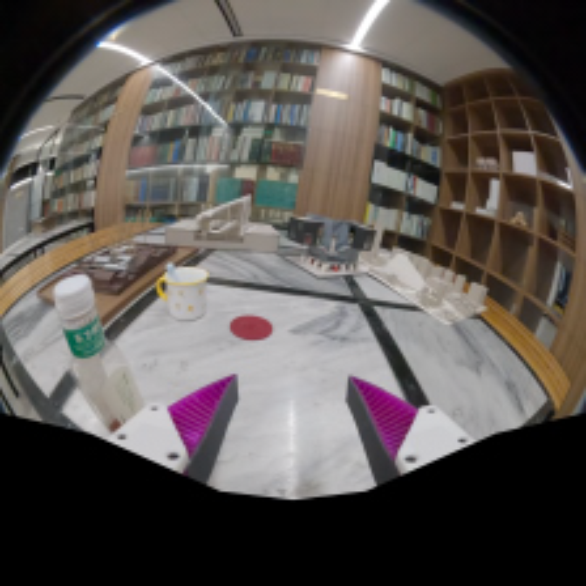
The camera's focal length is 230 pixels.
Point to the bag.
no bag in view
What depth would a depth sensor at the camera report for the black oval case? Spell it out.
black oval case not visible
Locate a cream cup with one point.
(184, 291)
